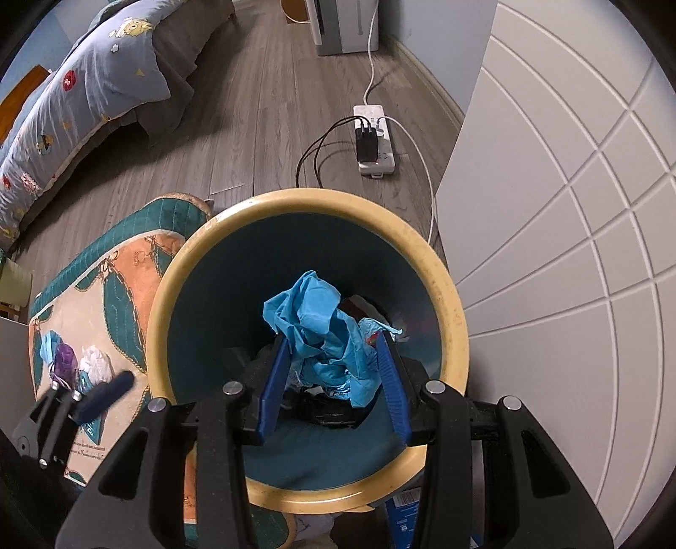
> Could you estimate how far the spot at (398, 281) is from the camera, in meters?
0.23m
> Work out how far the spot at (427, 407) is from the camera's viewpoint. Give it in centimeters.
7cm
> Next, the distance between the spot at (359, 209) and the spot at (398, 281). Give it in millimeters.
80mm
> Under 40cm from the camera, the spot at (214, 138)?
No
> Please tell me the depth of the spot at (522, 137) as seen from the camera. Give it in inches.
6in
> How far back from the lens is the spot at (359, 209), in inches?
8in
